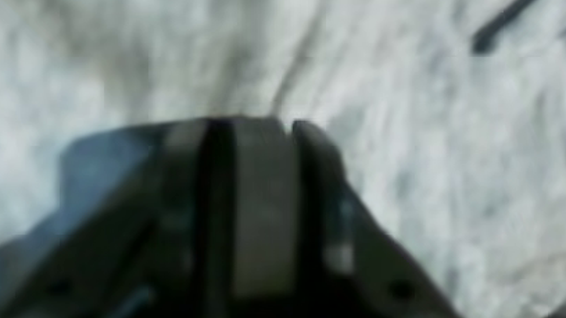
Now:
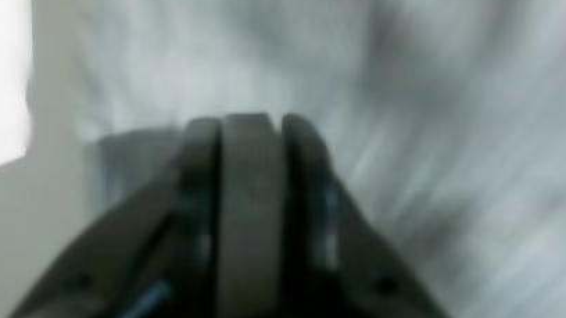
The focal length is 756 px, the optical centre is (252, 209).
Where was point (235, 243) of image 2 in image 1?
moved
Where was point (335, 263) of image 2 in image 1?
on the gripper
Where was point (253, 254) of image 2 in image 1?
moved
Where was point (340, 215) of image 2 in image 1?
on the gripper
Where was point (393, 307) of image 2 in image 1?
on the gripper
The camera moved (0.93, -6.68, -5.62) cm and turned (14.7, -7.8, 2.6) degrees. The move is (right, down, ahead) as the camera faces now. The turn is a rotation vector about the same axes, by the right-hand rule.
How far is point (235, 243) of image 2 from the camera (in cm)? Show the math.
Same point in image 1: it moved, so can't triangulate
Depth ≈ 9.9 cm
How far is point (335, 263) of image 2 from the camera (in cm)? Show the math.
Same point in image 1: it moves with the camera, so can't triangulate
Depth ≈ 9.1 cm
